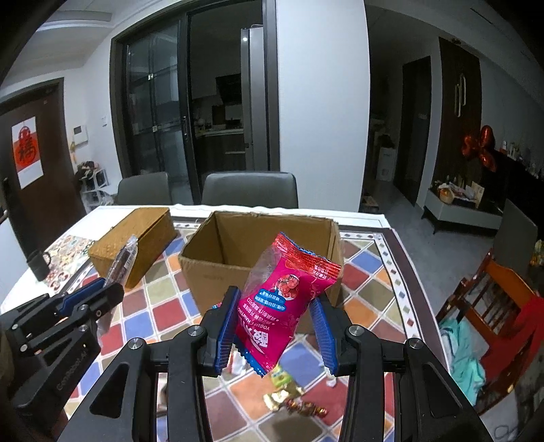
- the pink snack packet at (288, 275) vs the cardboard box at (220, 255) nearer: The pink snack packet
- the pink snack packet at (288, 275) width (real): 3.4 cm
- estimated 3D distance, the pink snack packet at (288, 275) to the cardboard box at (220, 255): 35.9 cm
